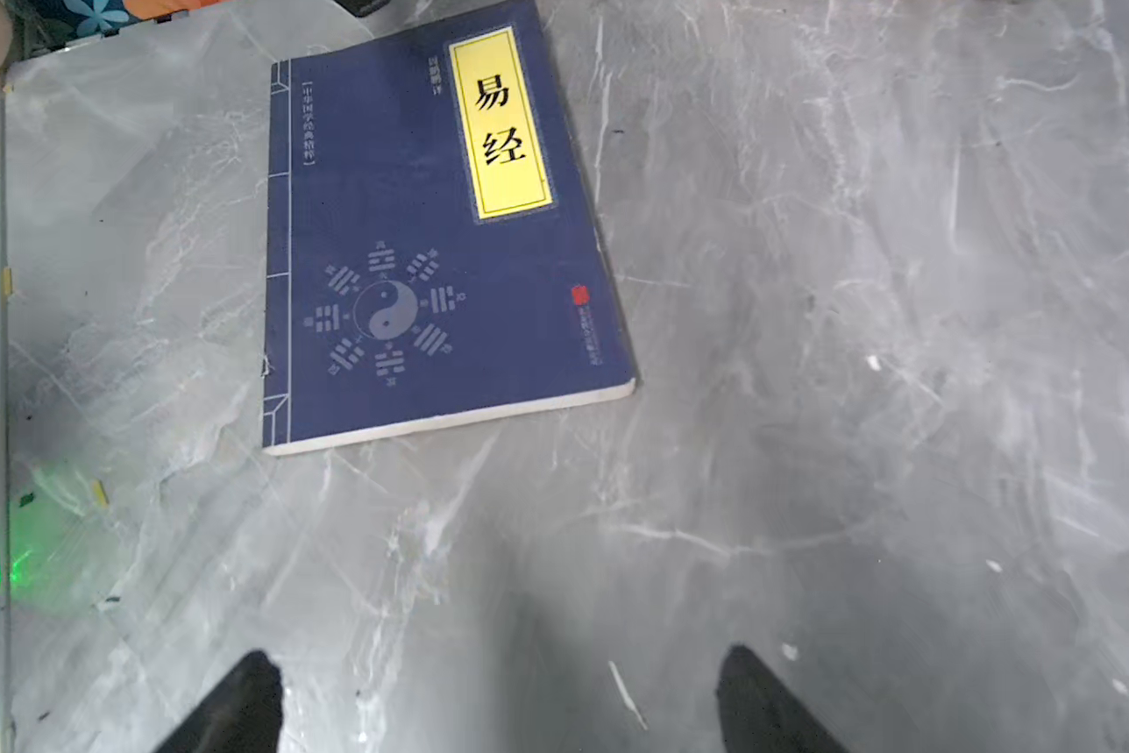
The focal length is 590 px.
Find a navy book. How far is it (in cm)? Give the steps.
Location: (438, 284)
Opposite edges: (267, 248), (585, 195)
Apparent size = sqrt((585 - 267)^2 + (248 - 195)^2) = 322 px
Real size ≈ 13.0 cm
Depth = focal length * real size / apparent size = 590 * 13.0 / 322 = 23.8 cm
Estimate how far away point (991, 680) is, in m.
0.175
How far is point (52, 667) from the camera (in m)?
0.180
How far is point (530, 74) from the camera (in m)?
0.263
